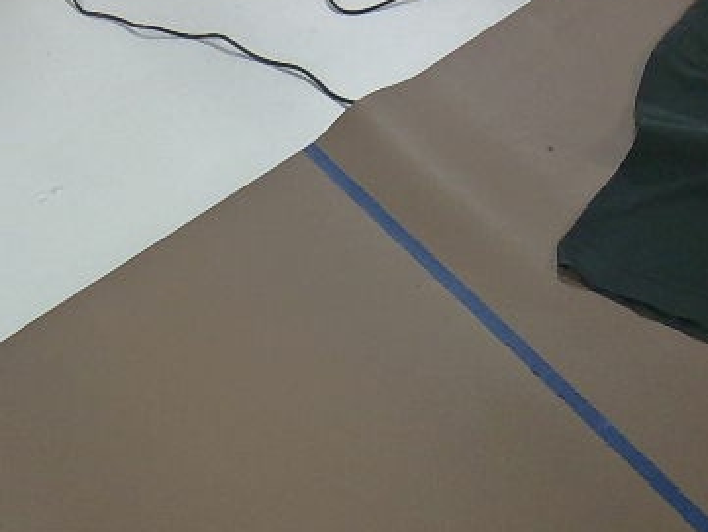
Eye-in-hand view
How far back from the lens is the surface at column 430, row 269?
A. 32.7 cm
B. 59.0 cm
C. 18.1 cm
D. 106.6 cm
B
At what distance from the camera does the surface at column 334, row 291 appear?
A. 58.7 cm
B. 96.1 cm
A
I need the actual distance from the surface at column 150, row 466 to the surface at column 102, row 87, not the on-screen one.
A. 46.3 cm
B. 101.3 cm
A
Distance of the surface at column 150, row 466 from the lens?
A. 52.6 cm
B. 87.5 cm
A
What is the range offset of the surface at column 102, row 87 behind the surface at column 679, row 442?
A. 113.4 cm
B. 63.7 cm
C. 20.1 cm
D. 35.8 cm
D
Give me the range from the camera to the surface at column 508, row 232.
A. 37.9 cm
B. 60.3 cm
B
Does the surface at column 446, row 283 sit beyond the 46 cm mark from the camera?
A. No
B. Yes
B
